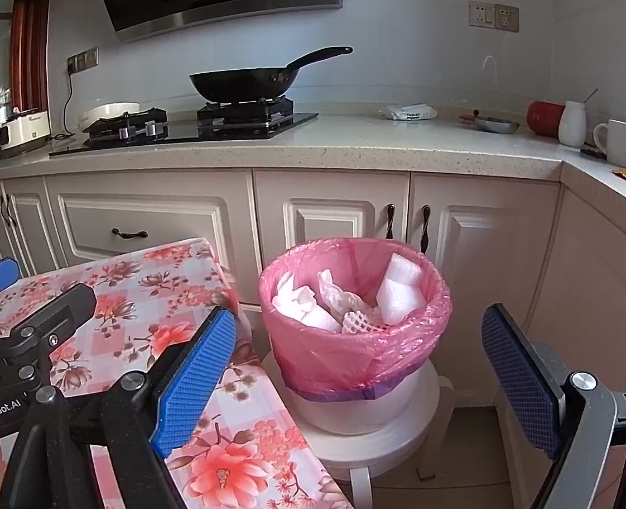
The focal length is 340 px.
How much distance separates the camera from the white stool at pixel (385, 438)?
443 millimetres.
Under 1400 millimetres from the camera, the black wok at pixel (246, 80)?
Yes.
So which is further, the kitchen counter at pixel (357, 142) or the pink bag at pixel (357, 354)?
The kitchen counter.
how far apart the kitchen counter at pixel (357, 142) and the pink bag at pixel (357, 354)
384 millimetres.
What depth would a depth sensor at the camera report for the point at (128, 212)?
760 millimetres.
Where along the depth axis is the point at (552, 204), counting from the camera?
520 millimetres.
